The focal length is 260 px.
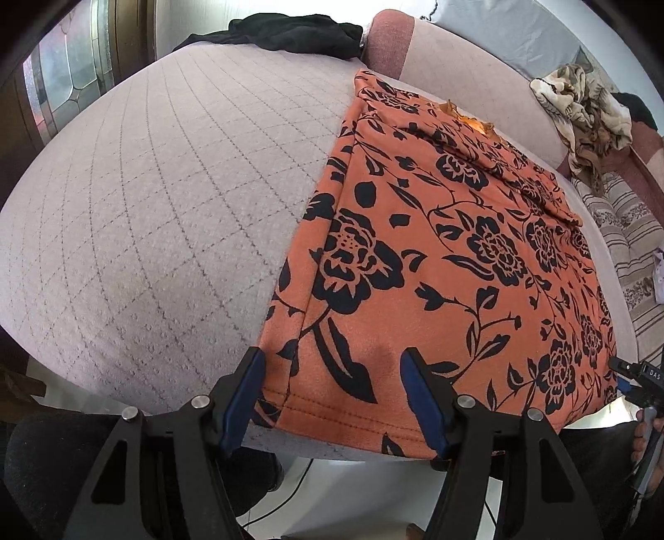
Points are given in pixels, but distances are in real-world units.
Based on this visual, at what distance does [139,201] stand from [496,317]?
0.952ft

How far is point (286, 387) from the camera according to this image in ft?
0.37

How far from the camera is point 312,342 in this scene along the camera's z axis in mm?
126

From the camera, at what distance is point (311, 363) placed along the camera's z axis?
0.12m

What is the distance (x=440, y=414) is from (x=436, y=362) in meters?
0.07

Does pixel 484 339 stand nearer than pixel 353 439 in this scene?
No

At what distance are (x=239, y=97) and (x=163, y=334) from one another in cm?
29.9

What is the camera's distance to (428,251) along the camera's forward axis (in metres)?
0.18

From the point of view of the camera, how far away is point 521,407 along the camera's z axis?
13.8 centimetres

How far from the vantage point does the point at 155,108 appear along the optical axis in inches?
8.45

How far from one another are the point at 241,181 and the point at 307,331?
0.12 m

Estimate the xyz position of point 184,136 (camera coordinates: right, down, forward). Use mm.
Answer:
(-147, -148, 191)

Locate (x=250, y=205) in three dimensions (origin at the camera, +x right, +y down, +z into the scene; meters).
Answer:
(-0.056, -0.055, 0.164)

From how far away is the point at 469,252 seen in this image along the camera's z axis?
189mm

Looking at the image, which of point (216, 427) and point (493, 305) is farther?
point (493, 305)

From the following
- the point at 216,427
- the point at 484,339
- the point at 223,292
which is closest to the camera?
the point at 216,427

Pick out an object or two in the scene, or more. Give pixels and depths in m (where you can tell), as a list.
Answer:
- beige patterned cloth [585, 104]
- black garment [286, 35]
- quilted pink-grey bed [165, 199]: 0.152 m
- headboard cushion [436, 54]

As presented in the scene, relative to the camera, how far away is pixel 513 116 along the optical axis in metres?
0.48
